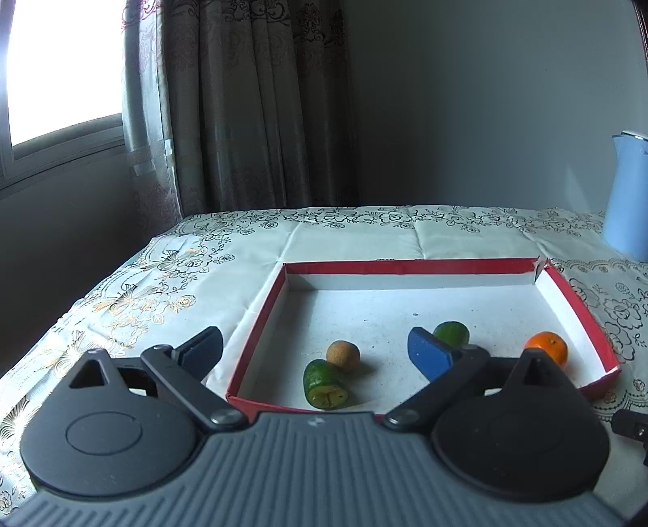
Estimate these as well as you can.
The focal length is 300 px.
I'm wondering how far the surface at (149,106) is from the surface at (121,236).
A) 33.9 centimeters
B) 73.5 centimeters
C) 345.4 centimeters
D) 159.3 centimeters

A

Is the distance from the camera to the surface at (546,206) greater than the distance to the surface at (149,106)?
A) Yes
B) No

A

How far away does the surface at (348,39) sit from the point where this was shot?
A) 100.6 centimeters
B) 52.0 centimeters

A

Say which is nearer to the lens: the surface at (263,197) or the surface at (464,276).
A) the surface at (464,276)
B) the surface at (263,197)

A

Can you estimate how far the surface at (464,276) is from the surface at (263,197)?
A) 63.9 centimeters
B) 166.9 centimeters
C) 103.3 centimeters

A

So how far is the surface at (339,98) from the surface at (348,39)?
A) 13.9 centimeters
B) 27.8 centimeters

B

